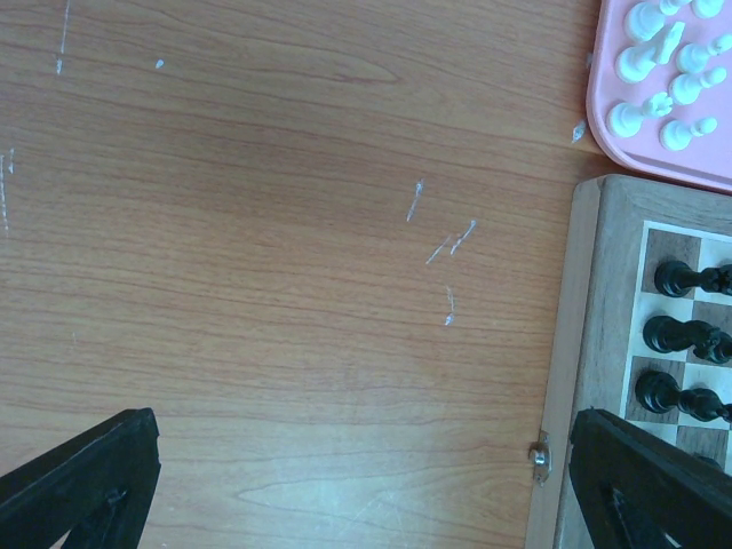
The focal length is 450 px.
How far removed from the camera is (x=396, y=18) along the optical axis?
0.214m

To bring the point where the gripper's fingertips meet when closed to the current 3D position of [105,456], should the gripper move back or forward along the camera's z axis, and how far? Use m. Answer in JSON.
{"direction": "back", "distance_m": 0.019}

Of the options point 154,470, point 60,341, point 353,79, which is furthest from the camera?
point 353,79

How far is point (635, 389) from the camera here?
0.210 metres

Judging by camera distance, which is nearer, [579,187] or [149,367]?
[149,367]

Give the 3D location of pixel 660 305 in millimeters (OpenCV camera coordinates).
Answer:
(143, 14, 212)

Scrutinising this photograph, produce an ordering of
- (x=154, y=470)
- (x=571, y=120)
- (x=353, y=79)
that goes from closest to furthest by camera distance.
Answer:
(x=154, y=470) → (x=353, y=79) → (x=571, y=120)

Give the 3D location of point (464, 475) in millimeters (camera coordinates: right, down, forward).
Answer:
(51, 98, 221)

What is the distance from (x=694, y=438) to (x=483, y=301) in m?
0.122

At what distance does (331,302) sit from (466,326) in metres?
0.068

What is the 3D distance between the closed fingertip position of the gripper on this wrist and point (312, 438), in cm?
12.2

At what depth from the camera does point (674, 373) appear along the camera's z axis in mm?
214

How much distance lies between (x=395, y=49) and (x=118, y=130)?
13.2cm

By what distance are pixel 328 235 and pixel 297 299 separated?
0.108ft

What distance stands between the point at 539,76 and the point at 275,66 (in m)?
0.133

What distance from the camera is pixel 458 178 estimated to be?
0.220m

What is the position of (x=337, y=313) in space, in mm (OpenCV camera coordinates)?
(-11, 17, 209)

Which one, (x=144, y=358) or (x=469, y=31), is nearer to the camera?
(x=144, y=358)

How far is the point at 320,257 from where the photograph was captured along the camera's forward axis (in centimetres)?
20.8

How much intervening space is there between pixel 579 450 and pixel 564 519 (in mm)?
144

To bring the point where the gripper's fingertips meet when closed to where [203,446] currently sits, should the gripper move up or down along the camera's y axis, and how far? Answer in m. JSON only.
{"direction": "down", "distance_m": 0.041}

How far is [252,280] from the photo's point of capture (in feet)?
0.664

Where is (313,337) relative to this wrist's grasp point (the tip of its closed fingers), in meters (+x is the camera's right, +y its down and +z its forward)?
(-0.023, -0.006, 0.112)

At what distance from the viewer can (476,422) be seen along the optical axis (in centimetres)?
22.2

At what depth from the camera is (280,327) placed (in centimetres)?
20.5

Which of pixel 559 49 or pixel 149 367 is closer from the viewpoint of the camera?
pixel 149 367

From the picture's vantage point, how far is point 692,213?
215mm
